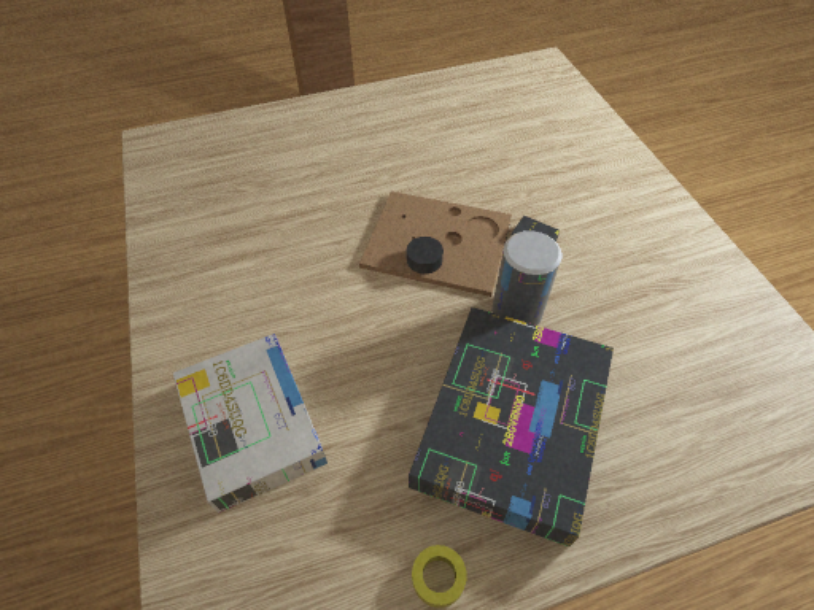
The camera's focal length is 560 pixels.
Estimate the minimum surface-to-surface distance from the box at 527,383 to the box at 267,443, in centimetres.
9.3
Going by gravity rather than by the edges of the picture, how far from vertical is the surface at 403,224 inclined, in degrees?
89
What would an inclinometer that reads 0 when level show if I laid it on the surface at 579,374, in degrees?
0
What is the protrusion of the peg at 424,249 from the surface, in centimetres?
2.1
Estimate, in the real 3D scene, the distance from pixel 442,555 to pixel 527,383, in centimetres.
20.1
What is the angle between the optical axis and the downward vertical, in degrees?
36
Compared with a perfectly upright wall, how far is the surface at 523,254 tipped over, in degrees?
90
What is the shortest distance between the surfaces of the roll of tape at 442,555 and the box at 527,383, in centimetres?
4.6
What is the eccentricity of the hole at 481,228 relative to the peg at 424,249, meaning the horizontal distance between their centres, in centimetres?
10.2
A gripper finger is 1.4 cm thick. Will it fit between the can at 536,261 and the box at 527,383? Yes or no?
No.
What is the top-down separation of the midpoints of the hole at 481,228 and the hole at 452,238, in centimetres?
4.7
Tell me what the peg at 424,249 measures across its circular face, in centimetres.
5.0
